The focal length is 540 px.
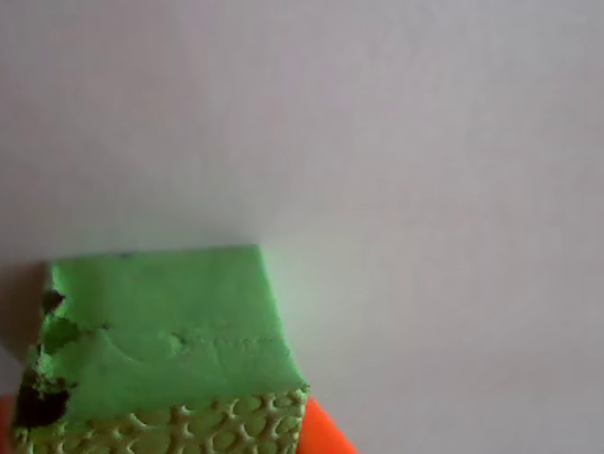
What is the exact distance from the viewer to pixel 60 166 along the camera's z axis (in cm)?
8.1

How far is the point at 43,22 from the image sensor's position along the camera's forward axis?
0.069 metres

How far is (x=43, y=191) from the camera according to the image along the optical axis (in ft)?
0.272

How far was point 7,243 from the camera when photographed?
8.6cm

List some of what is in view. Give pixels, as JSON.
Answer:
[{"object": "green block", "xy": [166, 351]}]

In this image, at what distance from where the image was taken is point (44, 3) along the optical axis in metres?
0.068

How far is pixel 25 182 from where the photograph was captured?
0.081 meters

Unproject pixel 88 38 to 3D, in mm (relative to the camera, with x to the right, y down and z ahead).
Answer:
(-30, -26, 72)

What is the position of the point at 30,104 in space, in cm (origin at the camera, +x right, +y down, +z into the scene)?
(-3.9, -1.8, 7.5)

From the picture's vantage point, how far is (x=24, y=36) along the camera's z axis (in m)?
0.070

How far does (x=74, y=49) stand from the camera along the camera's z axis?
7.2 centimetres
